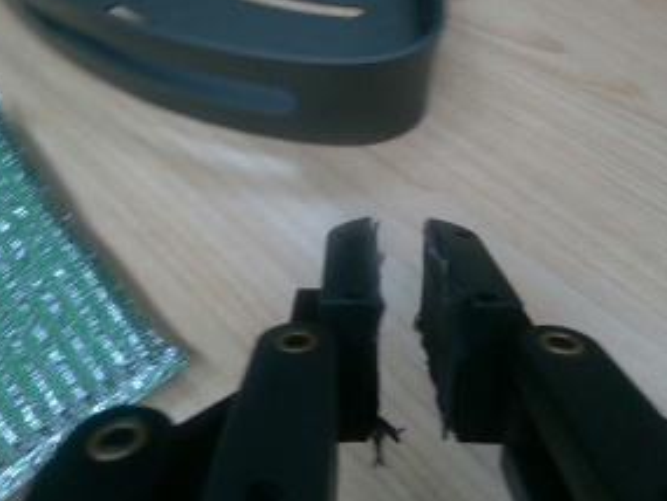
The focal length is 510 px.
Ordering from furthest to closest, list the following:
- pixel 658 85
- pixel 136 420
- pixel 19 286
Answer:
pixel 658 85 → pixel 19 286 → pixel 136 420

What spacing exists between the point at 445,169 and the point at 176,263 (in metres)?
0.10

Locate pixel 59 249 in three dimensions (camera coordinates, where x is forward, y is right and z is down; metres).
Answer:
(0.156, -0.083, 0.000)

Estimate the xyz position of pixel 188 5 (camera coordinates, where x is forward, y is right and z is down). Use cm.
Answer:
(21.8, -6.2, -10.5)

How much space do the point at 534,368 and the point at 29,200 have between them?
159 mm

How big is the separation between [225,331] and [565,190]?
0.416 ft

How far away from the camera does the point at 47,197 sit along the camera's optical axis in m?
0.17

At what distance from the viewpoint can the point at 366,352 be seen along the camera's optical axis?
0.08 m

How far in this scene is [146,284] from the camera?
0.538 ft

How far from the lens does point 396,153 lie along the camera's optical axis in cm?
18.6

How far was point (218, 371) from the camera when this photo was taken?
152 mm

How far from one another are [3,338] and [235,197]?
7.9cm

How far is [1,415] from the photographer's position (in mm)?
136

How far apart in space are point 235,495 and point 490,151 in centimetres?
16.5

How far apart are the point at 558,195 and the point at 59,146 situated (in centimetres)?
18.1

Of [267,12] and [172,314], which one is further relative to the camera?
[267,12]

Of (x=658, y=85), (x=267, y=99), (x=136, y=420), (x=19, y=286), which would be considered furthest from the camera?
(x=658, y=85)

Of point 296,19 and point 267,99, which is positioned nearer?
point 267,99

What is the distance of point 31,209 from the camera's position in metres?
0.16

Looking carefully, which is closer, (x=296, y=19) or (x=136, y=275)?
(x=136, y=275)

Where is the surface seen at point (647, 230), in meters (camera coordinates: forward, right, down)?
(0.173, 0.109, -0.007)

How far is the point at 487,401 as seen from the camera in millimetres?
78

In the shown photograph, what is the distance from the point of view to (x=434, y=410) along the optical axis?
148mm
